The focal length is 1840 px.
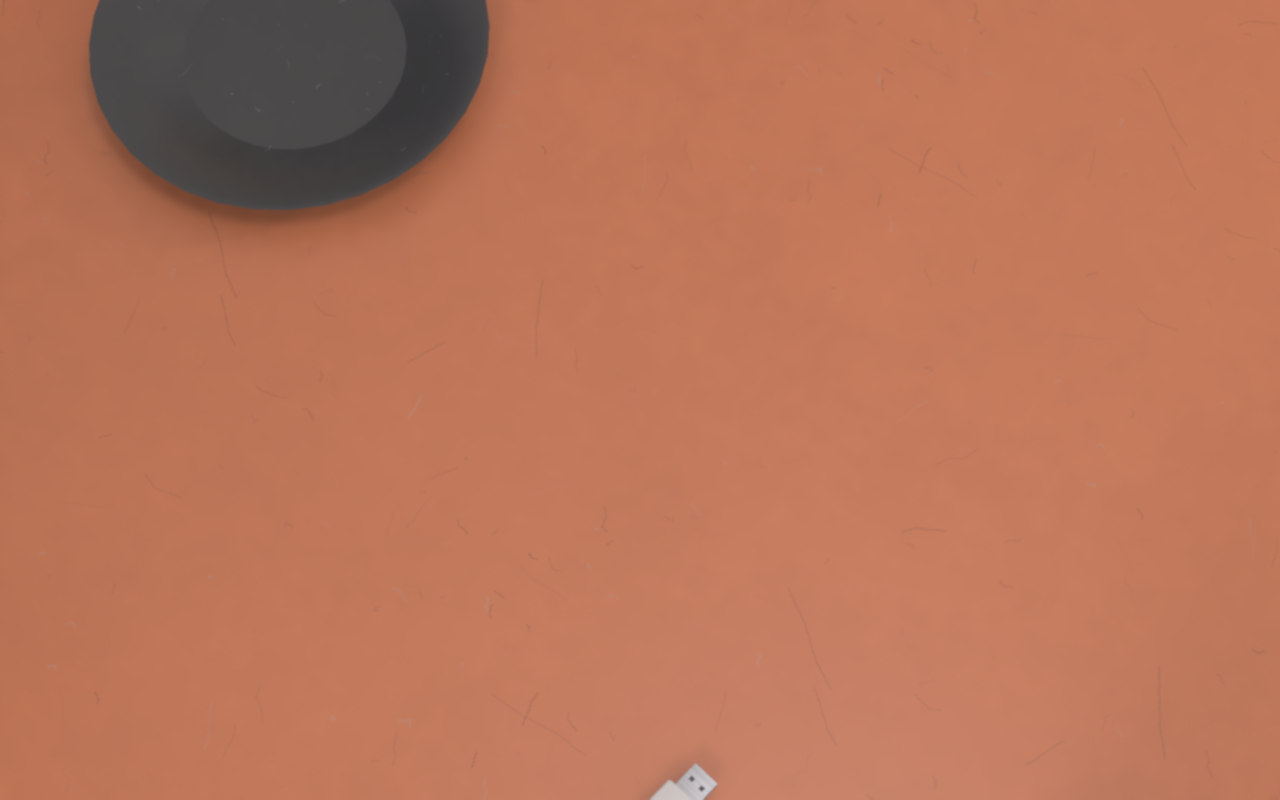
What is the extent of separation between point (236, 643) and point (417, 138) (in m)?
0.234

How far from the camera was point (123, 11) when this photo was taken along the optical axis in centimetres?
83.4

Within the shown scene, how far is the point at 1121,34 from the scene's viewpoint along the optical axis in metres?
0.856

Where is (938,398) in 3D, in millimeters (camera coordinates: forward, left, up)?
(782, -127, 1)

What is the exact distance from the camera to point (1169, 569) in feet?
2.474

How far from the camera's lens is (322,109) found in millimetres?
829

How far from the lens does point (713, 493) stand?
0.764 meters

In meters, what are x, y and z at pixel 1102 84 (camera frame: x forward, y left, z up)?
(0.845, -0.213, 0.145)

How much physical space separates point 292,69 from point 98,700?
29.6 cm

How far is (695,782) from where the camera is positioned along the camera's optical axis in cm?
71.0

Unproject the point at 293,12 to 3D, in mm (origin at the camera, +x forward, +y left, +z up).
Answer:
(849, 160, 179)

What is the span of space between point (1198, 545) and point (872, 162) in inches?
8.66

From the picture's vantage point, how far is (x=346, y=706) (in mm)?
727

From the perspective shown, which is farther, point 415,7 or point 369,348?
point 415,7

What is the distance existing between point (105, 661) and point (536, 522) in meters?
0.180

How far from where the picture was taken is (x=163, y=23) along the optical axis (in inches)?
33.07

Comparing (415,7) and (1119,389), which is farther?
(415,7)

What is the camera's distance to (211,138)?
0.819m

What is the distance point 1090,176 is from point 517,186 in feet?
0.844

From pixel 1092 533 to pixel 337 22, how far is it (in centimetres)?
40.8
